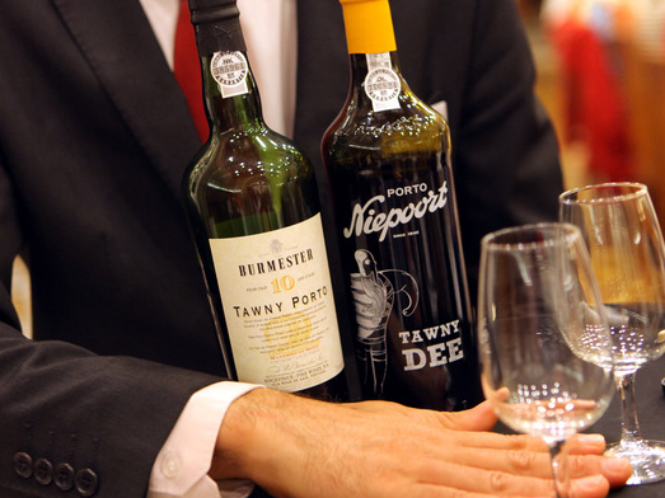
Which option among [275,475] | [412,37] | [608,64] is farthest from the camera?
[608,64]

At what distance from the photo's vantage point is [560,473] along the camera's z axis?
2.10ft

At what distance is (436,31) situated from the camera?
1026 mm

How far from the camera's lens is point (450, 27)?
1.03 meters

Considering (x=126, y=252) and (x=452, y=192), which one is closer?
(x=452, y=192)

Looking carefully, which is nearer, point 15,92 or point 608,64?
point 15,92

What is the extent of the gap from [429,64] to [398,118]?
30cm

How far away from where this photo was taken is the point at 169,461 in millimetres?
716

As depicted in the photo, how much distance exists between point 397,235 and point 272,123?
0.31 m

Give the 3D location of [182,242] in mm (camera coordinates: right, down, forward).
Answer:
(-146, -7, 972)

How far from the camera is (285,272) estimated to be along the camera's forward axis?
0.73 metres

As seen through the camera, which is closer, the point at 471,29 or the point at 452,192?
the point at 452,192

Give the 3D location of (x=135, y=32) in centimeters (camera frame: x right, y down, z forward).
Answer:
(-18, -20, 94)

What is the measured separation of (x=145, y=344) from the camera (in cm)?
99

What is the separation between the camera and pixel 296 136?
0.97 metres

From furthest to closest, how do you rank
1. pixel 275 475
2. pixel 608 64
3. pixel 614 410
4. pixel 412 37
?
1. pixel 608 64
2. pixel 412 37
3. pixel 614 410
4. pixel 275 475

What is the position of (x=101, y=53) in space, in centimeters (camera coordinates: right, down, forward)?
(-22, -18, 93)

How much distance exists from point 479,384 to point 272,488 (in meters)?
0.21

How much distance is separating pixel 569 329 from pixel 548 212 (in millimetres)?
455

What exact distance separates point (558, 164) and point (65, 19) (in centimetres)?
53

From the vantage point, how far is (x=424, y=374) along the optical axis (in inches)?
30.4

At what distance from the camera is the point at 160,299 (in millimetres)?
969

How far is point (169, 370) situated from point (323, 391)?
0.12 m
